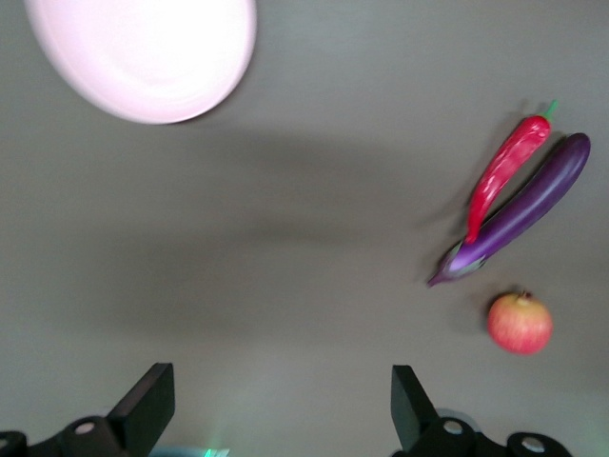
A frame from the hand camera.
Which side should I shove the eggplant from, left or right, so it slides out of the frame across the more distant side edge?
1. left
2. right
2
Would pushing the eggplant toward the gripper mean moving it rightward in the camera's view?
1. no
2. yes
1
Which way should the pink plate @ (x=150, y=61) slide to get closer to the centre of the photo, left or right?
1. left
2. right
2
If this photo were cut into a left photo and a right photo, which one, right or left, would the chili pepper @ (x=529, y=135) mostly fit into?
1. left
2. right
2
